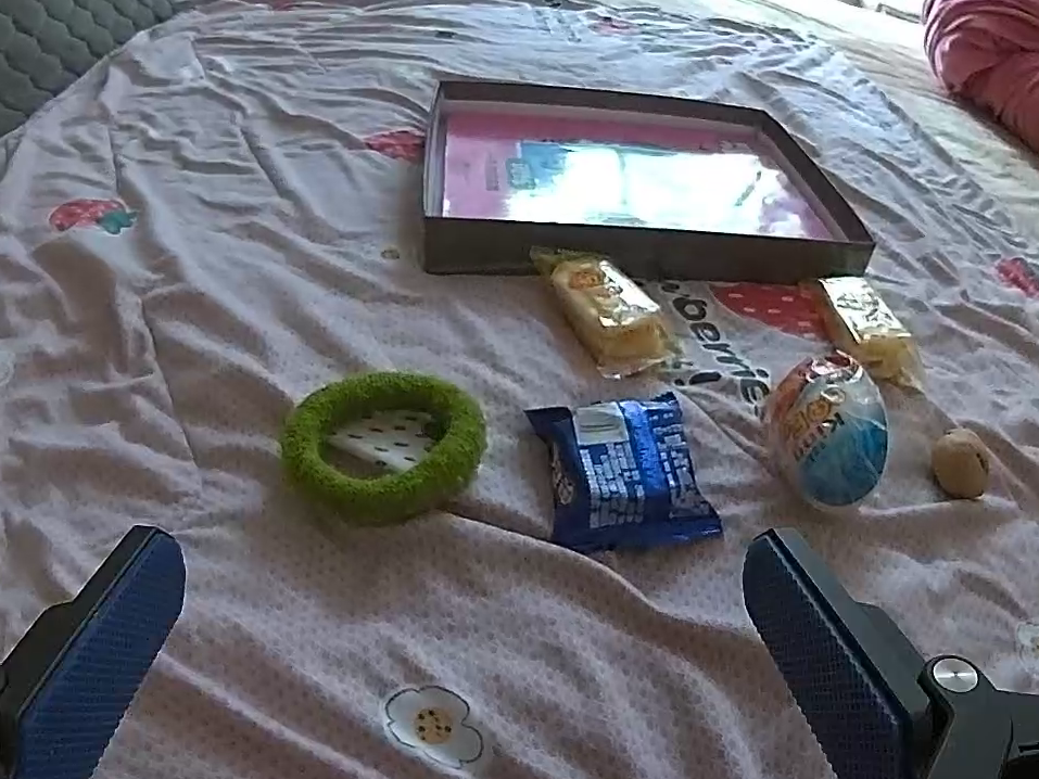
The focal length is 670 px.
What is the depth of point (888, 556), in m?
0.23
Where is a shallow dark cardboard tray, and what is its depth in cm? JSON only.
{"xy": [458, 243], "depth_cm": 38.7}
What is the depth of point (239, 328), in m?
0.32
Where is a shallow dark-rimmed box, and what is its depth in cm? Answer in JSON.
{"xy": [682, 189], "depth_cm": 48.2}
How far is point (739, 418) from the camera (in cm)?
29.7
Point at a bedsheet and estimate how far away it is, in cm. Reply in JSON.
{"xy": [102, 365], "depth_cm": 30.5}
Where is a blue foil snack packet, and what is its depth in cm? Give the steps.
Pixel: (621, 458)
Opposite edges: (552, 488), (690, 459)
Size in the image = √((690 − 552)² + (488 − 459)²) = 141 px
True size ≈ 5.7 cm
Depth = focal length × true size / size in the image = 670 × 5.7 / 141 = 27.1 cm
